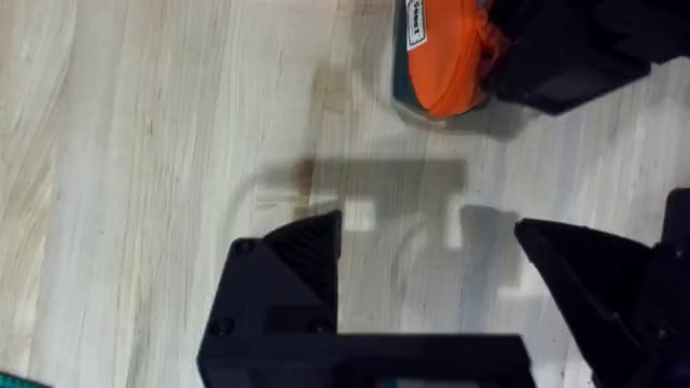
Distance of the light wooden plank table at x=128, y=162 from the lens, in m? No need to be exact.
Close to 0.35 meters.
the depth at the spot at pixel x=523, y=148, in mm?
The spot at pixel x=523, y=148 sits about 324 millimeters away.
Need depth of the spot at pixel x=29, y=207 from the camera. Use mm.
Around 352 millimeters.
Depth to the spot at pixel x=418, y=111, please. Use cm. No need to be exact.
Estimated at 33 centimeters.
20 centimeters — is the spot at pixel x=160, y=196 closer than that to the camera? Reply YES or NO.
NO
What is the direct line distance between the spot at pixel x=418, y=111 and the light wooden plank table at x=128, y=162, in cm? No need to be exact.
That's roughly 26 centimeters.
